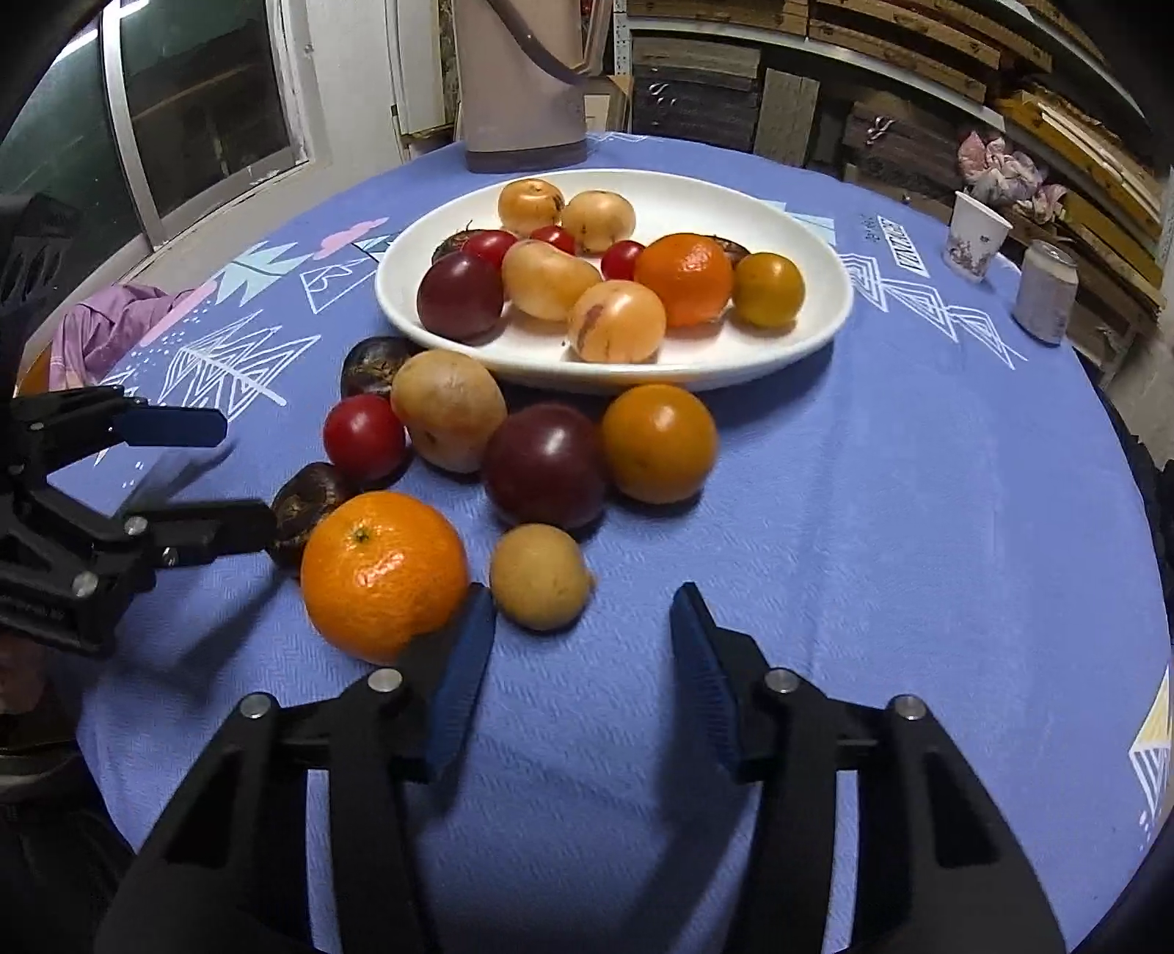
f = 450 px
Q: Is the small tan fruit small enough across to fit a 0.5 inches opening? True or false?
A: false
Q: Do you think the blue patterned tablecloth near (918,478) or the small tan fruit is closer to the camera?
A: small tan fruit
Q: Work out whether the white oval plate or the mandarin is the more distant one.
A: white oval plate
